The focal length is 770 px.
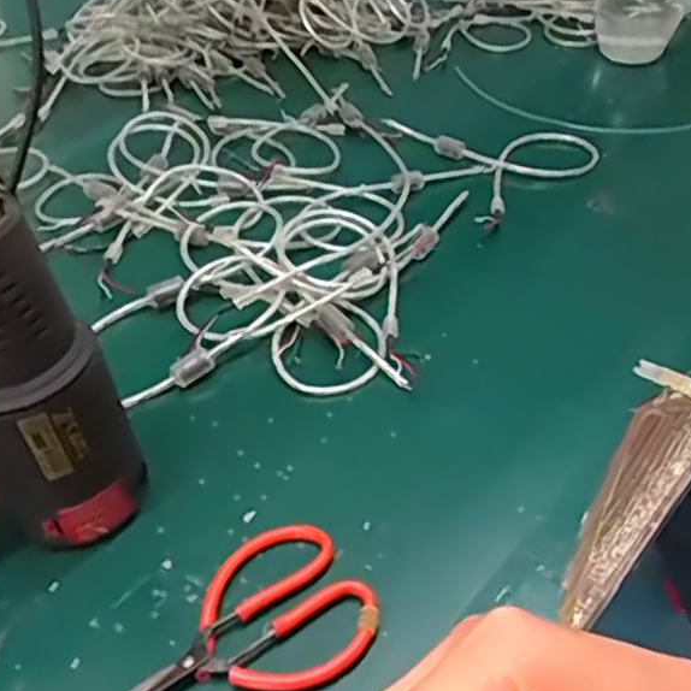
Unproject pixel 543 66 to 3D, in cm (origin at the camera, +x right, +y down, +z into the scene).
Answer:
(21.9, -30.8, 83.9)

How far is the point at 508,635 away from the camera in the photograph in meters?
0.189

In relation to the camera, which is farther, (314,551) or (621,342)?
(621,342)

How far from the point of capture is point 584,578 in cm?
37.7

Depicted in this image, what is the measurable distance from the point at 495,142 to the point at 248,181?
0.873ft

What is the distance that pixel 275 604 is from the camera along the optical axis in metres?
0.374

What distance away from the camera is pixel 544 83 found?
2.713 ft

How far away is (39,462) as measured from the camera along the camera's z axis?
1.196 feet

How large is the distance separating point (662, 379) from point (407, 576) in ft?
0.675

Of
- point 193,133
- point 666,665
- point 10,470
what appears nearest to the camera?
point 666,665

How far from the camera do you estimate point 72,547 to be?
410mm

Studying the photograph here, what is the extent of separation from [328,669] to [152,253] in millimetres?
358

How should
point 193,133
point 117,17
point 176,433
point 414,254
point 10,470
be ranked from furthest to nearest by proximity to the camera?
point 117,17 → point 193,133 → point 414,254 → point 176,433 → point 10,470

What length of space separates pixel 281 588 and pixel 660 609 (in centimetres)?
80.0

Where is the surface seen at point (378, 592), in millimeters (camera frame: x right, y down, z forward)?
(16, 120, 378)

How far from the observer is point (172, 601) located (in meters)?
0.386

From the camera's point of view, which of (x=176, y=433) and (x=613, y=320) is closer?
(x=176, y=433)

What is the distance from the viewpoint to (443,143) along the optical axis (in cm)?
67.7

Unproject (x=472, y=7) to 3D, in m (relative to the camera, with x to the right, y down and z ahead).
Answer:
(0.150, -0.400, 0.901)

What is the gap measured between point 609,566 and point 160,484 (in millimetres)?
244

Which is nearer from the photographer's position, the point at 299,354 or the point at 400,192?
the point at 299,354

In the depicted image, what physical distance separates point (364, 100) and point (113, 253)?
13.90 inches

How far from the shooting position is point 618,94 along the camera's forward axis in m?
0.819
